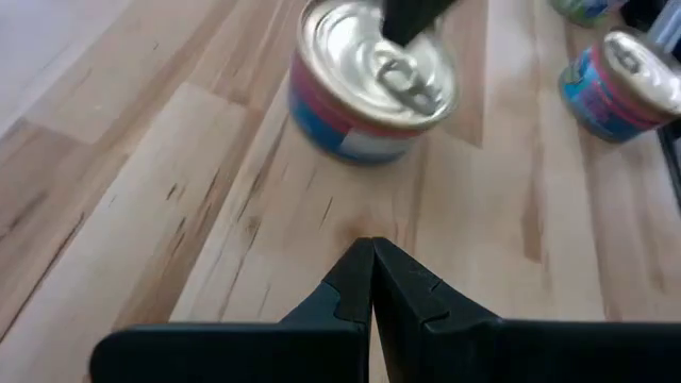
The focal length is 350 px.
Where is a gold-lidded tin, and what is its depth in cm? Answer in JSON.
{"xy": [371, 79], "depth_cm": 15.5}
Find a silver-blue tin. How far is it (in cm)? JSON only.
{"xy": [628, 86], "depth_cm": 24.5}
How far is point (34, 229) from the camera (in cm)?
12.5
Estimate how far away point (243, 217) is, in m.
0.153
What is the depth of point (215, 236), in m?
0.146
